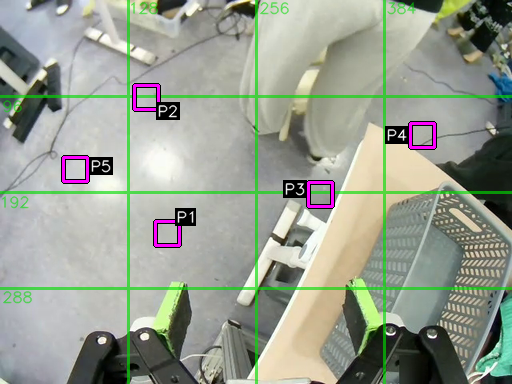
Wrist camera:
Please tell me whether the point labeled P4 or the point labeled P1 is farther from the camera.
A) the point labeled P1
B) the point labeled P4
B)
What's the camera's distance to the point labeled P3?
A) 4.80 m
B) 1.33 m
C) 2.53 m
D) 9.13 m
B)
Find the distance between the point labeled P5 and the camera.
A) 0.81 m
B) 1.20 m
B)
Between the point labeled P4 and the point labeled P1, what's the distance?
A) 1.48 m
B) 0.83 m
A)
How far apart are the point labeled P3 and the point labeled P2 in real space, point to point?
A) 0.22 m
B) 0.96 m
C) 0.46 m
B)
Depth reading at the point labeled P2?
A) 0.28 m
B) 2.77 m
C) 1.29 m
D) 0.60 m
C)
